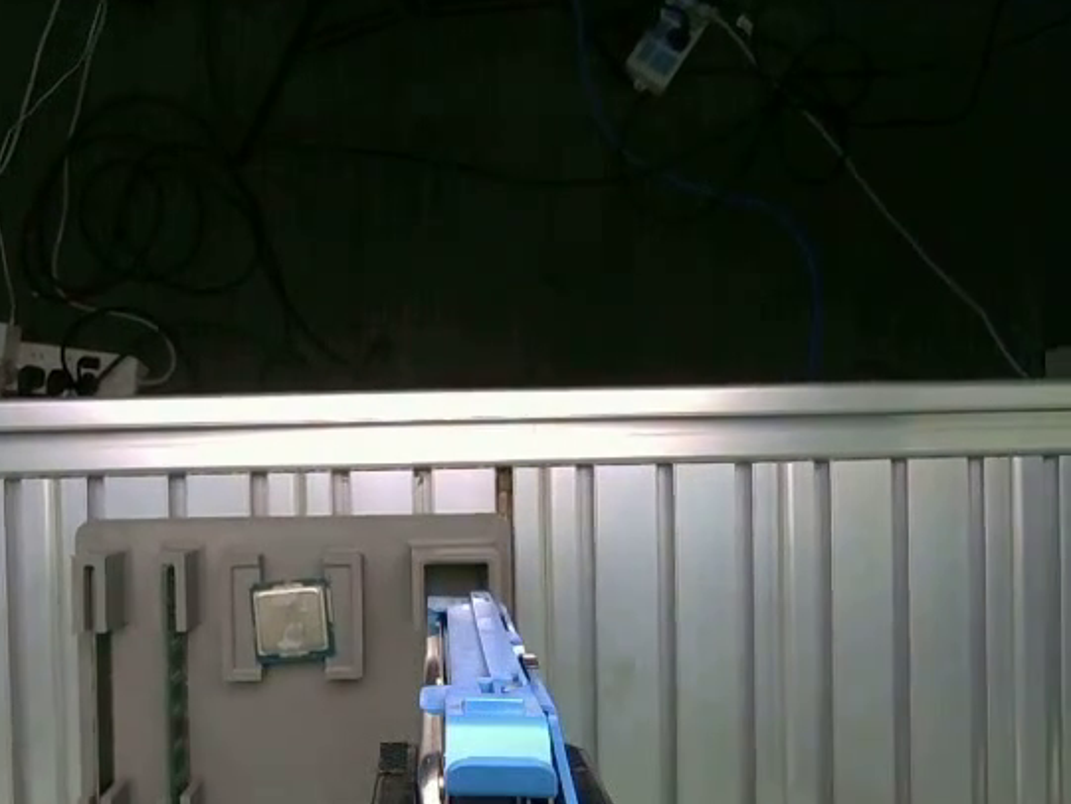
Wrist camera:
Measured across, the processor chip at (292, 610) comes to 3.5 centimeters.
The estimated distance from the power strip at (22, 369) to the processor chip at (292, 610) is 101.2 centimeters.
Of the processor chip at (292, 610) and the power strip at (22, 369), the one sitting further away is the power strip.
